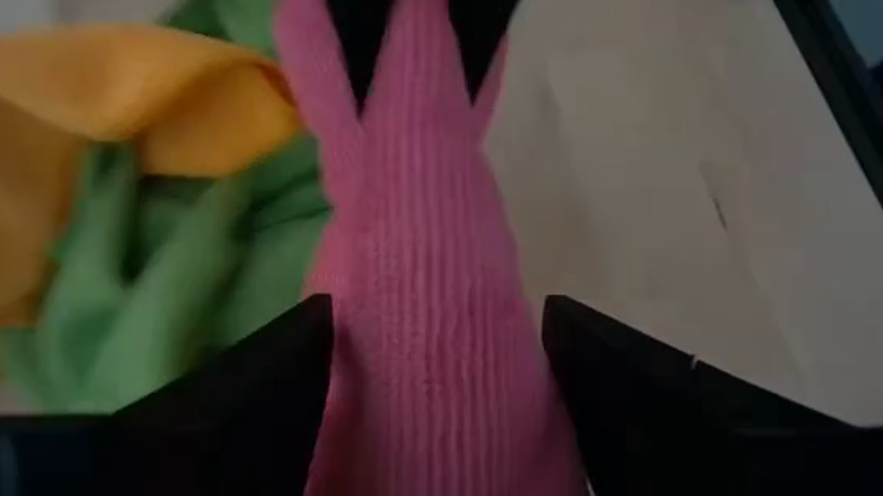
> If the camera pans steadily, which direction, left or right, keeps the green towel at 184,252 in view the longest?
Left.
> Dragging the green towel at 184,252 to the right in the image: toward the centre or away from the centre?
Toward the centre.
